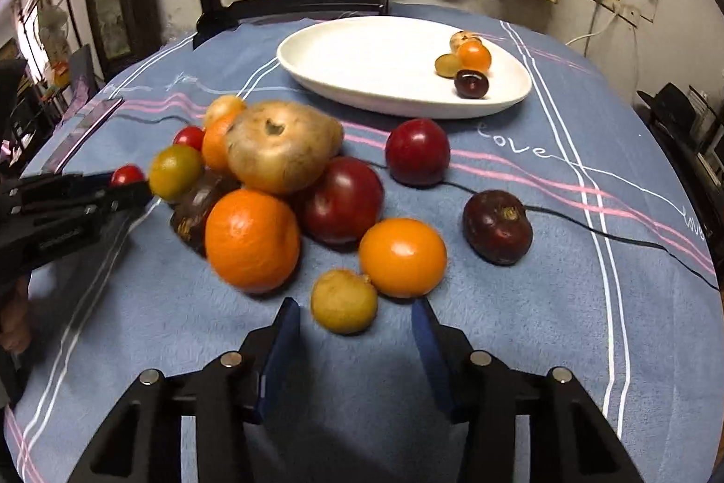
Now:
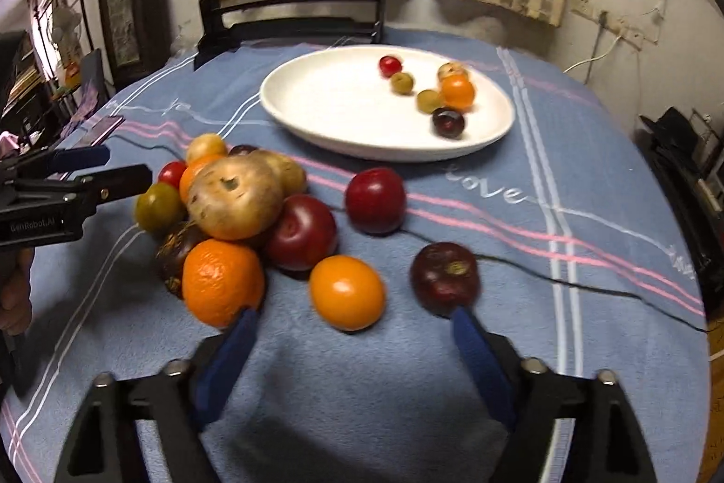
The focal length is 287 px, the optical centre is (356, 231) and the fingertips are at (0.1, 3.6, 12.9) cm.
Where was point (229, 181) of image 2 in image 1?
[274, 124]
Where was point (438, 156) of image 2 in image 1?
[469, 113]
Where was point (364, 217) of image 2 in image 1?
[408, 168]
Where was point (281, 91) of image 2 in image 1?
[300, 54]
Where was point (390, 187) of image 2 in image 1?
[433, 137]
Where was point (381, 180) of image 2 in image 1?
[423, 130]
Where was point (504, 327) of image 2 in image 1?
[556, 273]
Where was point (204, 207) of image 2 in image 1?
[244, 151]
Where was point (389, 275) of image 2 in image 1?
[440, 226]
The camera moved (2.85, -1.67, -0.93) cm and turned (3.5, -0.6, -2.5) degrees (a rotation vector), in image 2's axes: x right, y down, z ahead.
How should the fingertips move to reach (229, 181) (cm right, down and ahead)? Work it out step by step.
In image 1: (274, 124)
Lens distortion: too large to triangulate
Estimated depth ≈ 12.0 cm
Right of the camera ≈ -5.8 cm
Down from the camera ≈ -2.3 cm
From the fingertips = (right, down, depth) − fingertips = (-5.8, -2.3, 12.0) − (0.1, 3.6, 12.9) = (-5.9, -5.9, -0.9) cm
Is that point where the fingertips would close? no
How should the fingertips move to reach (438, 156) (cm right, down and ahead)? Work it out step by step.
In image 1: (469, 113)
Lens distortion: too large to triangulate
Estimated depth ≈ 19.3 cm
Right of the camera ≈ 5.8 cm
Down from the camera ≈ -5.3 cm
From the fingertips = (right, down, depth) − fingertips = (5.8, -5.3, 19.3) − (0.1, 3.6, 12.9) = (5.7, -8.9, 6.4) cm
Is that point where the fingertips would close? no
